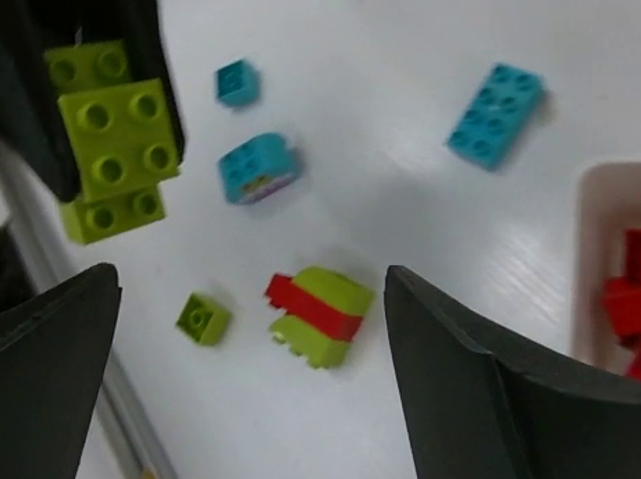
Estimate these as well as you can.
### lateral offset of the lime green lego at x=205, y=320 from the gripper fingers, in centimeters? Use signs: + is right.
-4.7

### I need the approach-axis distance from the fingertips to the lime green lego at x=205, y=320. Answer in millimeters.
125

